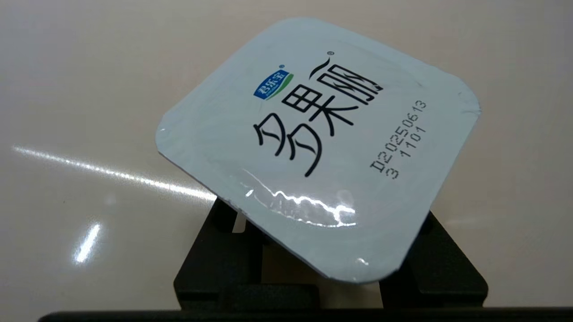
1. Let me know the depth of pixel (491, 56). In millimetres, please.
152 millimetres
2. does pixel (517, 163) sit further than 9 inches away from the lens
No
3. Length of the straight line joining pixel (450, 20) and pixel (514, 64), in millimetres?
40 millimetres
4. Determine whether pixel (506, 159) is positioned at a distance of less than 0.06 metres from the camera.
No
